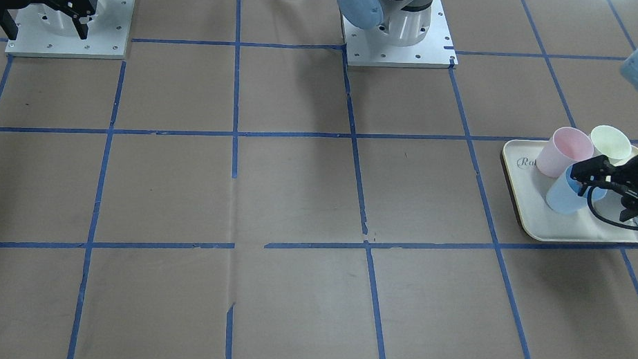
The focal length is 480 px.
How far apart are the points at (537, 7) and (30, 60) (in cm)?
121.5
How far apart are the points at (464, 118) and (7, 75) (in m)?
0.974
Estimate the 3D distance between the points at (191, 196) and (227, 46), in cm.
38.4
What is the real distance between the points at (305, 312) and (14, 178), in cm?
58.7
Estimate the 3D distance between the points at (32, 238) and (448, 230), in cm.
74.4
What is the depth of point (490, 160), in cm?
96.7
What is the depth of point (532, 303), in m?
0.829
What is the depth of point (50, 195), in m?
0.882
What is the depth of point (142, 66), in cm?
104.3
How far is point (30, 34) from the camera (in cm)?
105.8
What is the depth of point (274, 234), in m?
0.866
